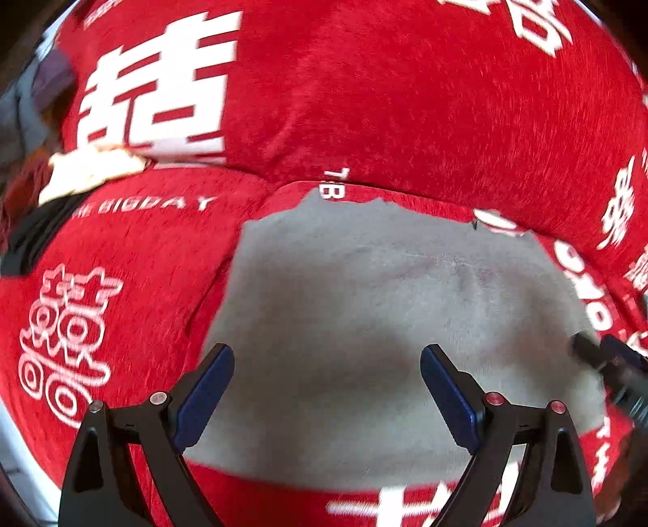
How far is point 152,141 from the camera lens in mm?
272

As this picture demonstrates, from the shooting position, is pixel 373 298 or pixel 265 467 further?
pixel 373 298

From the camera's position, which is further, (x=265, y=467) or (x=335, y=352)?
(x=335, y=352)

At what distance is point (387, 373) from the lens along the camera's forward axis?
0.160 meters

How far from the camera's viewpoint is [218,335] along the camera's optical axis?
17.0 centimetres

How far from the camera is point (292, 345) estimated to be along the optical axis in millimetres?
171

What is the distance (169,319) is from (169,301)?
0.061ft

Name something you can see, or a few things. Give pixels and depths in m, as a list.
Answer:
- small grey garment (365, 324): 0.184 m

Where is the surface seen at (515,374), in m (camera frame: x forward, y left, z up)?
(0.159, -0.168, -0.087)

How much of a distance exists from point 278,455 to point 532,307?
285mm

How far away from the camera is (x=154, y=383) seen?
0.160 meters

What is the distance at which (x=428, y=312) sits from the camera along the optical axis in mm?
195

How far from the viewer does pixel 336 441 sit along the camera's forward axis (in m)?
0.133

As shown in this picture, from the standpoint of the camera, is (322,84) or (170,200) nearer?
(322,84)

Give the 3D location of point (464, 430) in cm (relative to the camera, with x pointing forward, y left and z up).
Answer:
(6.3, -4.8, -5.3)

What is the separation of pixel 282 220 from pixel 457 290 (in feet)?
0.632

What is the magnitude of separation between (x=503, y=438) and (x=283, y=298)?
17.5 cm

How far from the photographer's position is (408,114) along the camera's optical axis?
231mm
